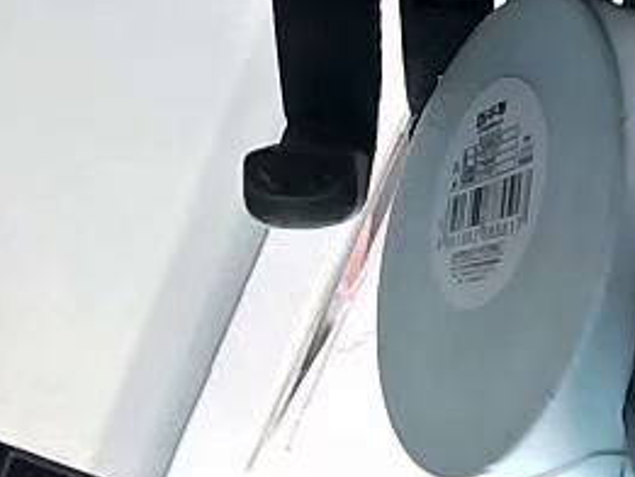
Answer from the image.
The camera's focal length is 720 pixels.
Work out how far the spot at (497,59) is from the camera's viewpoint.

10.1 centimetres

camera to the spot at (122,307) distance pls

54.4 centimetres

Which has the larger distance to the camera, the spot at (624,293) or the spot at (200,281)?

the spot at (200,281)

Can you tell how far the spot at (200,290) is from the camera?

52.9 centimetres

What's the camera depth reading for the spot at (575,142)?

7.6 centimetres

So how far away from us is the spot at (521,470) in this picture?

7.5 centimetres

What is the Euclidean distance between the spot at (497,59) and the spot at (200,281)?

44.1 centimetres

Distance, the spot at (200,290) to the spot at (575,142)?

46.6 centimetres

